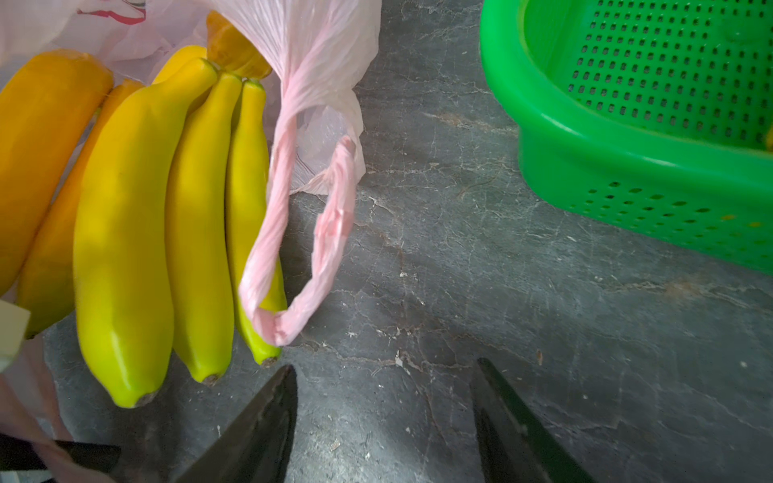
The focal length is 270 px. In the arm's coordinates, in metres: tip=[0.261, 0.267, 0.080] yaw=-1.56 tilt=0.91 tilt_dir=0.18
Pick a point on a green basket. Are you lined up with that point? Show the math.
Green basket: pixel (632, 87)
Where the gripper would land if lowered straight down: (406, 379)
Offset right in the picture ≈ 0.161 m
Offset up in the picture ≈ 0.168 m
Picture right, in the arm's axes = (cos(yaw), sin(yaw)) = (cos(-1.56), sin(-1.56)) = (0.011, -1.000)
Picture up, in the arm's axes = (-sin(yaw), cos(yaw)) = (1.000, 0.011)
Move = offset right * picture right + offset up * picture up = 0.161 * (0.011, -1.000) + 0.168 * (1.000, 0.011) = (0.170, -0.159) m
Goal = tip + move = (0.261, 0.267) + (0.170, -0.159) = (0.431, 0.108) m
Length of the move = sqrt(0.170^2 + (-0.159)^2) = 0.233 m
Lined up (within 0.02 m)? 0.233 >= 0.02, so no
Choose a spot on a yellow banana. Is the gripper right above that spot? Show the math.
Yellow banana: pixel (248, 156)
Where the gripper would land if lowered straight down: (406, 379)
Offset right in the picture ≈ -0.090 m
Offset up in the picture ≈ 0.119 m
Picture right, in the arm's axes = (cos(yaw), sin(yaw)) = (cos(-1.56), sin(-1.56)) = (0.011, -1.000)
Picture up, in the arm's axes = (-sin(yaw), cos(yaw)) = (1.000, 0.011)
Move = offset right * picture right + offset up * picture up = -0.090 * (0.011, -1.000) + 0.119 * (1.000, 0.011) = (0.118, 0.091) m
Goal = tip + move = (0.261, 0.267) + (0.118, 0.091) = (0.379, 0.358) m
Length of the move = sqrt(0.118^2 + 0.091^2) = 0.149 m
Lined up (within 0.02 m)? 0.149 >= 0.02, so no
